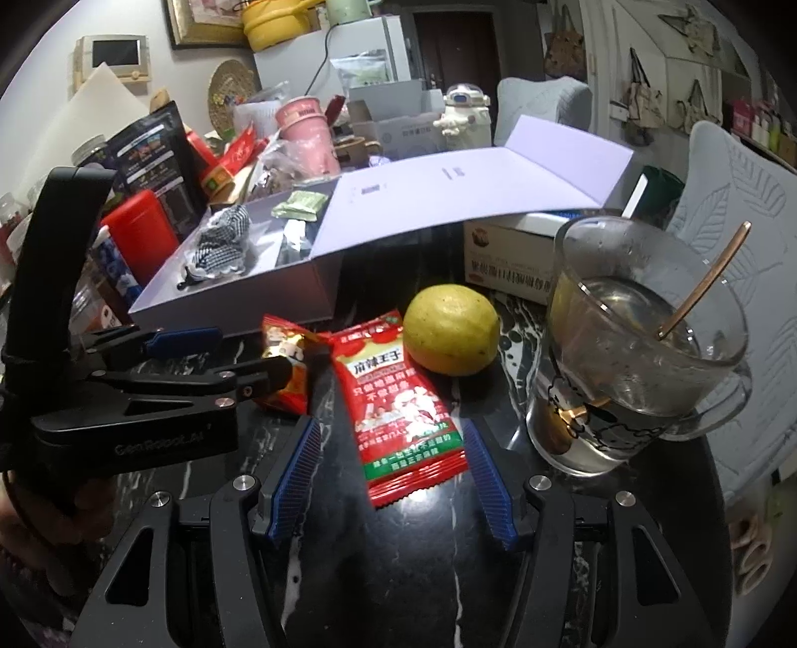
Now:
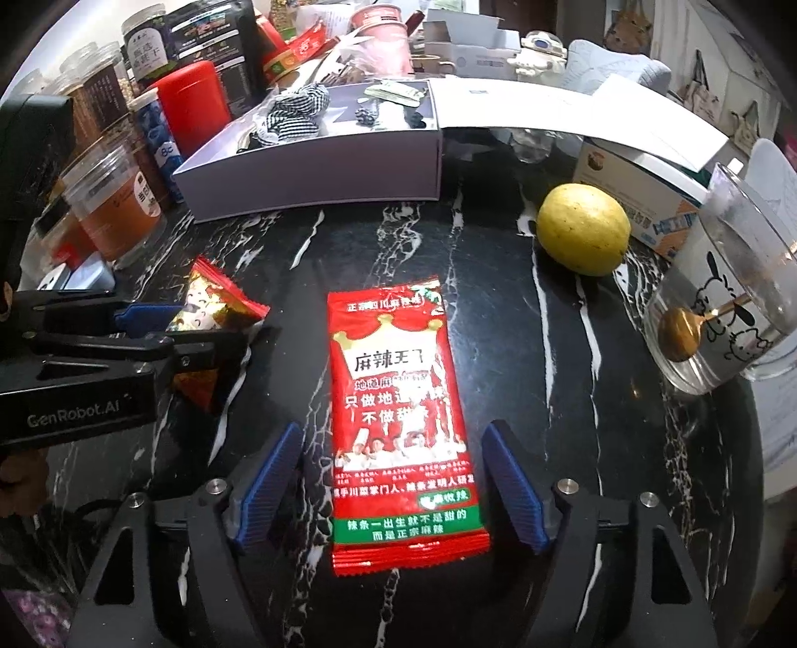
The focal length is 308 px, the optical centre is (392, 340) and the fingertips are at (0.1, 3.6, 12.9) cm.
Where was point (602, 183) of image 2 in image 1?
[492, 258]
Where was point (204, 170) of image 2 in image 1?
[149, 311]
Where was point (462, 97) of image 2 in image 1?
[352, 204]
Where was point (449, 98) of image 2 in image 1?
[340, 209]
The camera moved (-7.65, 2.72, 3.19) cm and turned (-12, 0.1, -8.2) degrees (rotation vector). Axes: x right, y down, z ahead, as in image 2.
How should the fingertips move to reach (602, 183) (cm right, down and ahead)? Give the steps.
Same point in image 1: (492, 258)
Lens distortion: too large to triangulate
Estimated depth ≈ 17.7 cm
Right of the camera ≈ 16.7 cm
Down from the camera ≈ -12.4 cm
From the fingertips = (right, down, depth) - fingertips = (16.7, -12.4, 17.7) - (0.1, 3.6, 12.9) = (16.6, -16.0, 4.8) cm
Is that point where the fingertips would close? no
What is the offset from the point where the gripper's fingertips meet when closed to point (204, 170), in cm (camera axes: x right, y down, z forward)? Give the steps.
Same point in image 1: (149, 311)
Lens distortion: too large to triangulate
Estimated depth ≈ 18.5 cm
Right of the camera ≈ -15.1 cm
Down from the camera ≈ -13.7 cm
From the fingertips = (right, down, depth) - fingertips = (-15.1, -13.7, 18.5) - (0.1, 3.6, 12.9) = (-15.2, -17.3, 5.6) cm
Is that point where the fingertips would close? no
